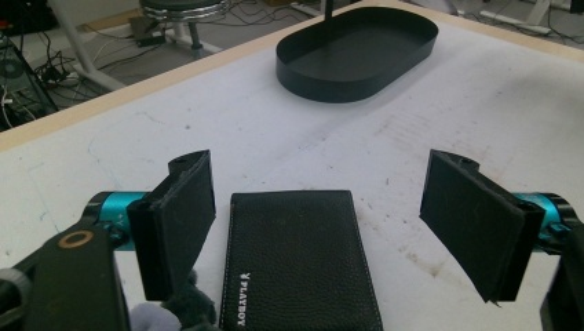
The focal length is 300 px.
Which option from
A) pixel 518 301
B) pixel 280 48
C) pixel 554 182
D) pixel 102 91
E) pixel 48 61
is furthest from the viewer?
pixel 48 61

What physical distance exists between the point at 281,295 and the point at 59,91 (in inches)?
68.68

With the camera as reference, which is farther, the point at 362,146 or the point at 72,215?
the point at 362,146

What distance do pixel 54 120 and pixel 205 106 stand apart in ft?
0.553

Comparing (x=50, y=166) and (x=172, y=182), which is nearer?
(x=172, y=182)

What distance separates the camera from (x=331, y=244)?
0.691 feet

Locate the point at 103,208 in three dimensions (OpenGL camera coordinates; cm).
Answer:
(-4.8, -1.1, -7.7)

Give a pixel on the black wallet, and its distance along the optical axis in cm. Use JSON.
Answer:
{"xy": [298, 258], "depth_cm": 20.3}

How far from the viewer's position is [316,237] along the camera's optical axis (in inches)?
8.45

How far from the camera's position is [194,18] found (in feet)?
3.391

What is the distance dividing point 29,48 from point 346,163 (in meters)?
2.157

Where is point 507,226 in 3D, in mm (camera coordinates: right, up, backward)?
(50, -14, -69)

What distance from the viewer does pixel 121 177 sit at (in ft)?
0.890

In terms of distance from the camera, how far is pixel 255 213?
23.0 centimetres

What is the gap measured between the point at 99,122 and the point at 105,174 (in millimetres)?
92

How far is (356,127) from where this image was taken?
1.096ft

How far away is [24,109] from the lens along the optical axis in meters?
1.204

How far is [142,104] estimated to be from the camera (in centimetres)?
35.8
